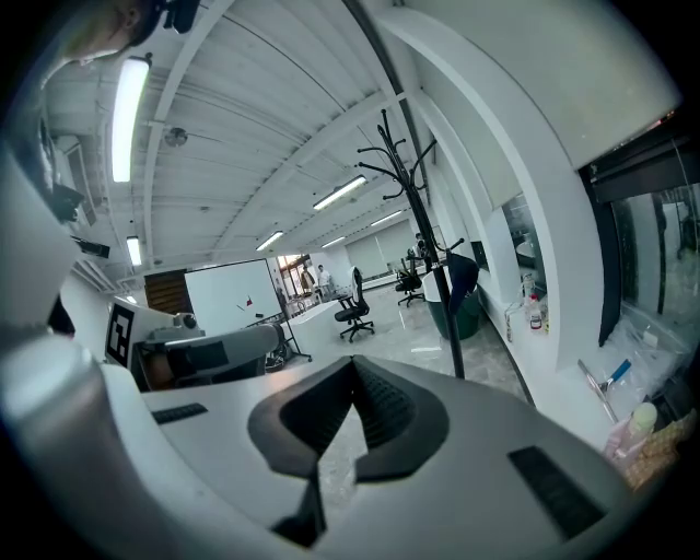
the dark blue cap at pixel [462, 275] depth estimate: 0.61 metres.
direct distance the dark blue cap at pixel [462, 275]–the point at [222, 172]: 2.90 metres.
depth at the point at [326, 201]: 3.10 metres.
